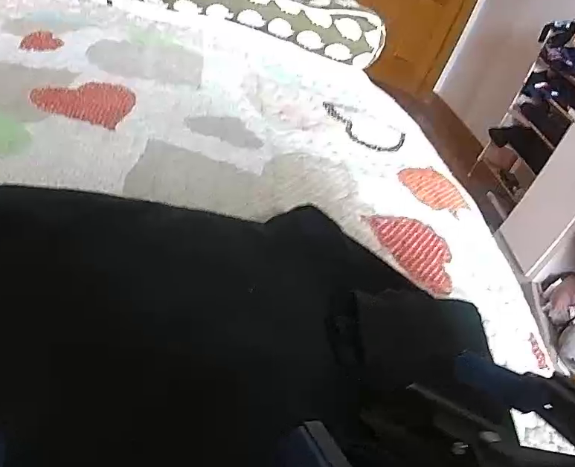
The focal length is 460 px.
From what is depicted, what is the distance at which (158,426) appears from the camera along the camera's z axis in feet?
0.54

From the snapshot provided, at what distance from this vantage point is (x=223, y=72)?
1.643 ft

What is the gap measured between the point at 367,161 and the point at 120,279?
32.1 cm

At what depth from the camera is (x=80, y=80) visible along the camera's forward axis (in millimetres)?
384

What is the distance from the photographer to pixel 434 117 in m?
2.93

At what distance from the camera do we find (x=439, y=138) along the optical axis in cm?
261.7

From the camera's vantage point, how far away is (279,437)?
7.34 inches

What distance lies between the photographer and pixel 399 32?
9.200 ft

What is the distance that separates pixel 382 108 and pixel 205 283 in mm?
510

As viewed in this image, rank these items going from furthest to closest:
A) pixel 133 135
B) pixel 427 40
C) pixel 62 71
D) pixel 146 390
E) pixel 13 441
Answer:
pixel 427 40 > pixel 62 71 > pixel 133 135 > pixel 146 390 > pixel 13 441

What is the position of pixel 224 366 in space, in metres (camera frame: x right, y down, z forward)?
(-0.027, 0.060, 0.200)

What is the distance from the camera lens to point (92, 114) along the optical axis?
346 mm

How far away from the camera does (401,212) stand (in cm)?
41.4

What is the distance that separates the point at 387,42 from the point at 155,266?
3018 mm

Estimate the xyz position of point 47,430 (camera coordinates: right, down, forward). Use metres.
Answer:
(-0.085, 0.072, 0.139)

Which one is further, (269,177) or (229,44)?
(229,44)

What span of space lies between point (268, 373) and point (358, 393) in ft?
0.17

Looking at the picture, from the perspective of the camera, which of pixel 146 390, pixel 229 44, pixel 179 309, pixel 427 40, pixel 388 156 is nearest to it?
pixel 146 390

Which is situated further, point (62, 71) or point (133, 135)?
point (62, 71)

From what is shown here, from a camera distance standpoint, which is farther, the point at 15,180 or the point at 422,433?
the point at 15,180

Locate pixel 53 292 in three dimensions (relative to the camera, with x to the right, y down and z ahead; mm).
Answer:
(-101, 25, 180)

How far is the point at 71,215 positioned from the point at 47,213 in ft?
0.04

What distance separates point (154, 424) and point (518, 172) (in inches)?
96.91
